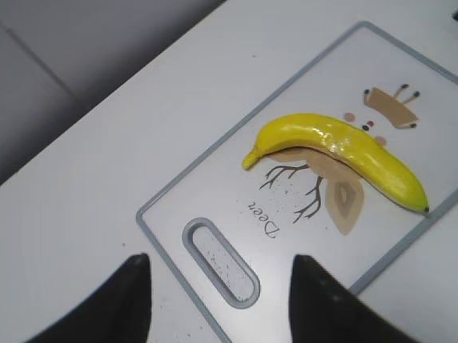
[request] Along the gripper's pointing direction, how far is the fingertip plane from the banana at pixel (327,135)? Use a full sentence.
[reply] In the gripper's forward direction, the gap from the tips to the banana at pixel (327,135) measures 29.0cm.
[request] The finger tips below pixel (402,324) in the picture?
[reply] No.
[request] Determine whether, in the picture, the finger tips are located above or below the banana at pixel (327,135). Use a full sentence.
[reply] In the picture, the finger tips are below the banana at pixel (327,135).
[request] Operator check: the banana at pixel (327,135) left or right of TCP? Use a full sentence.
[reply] To line up with the banana at pixel (327,135), the gripper must shift right.
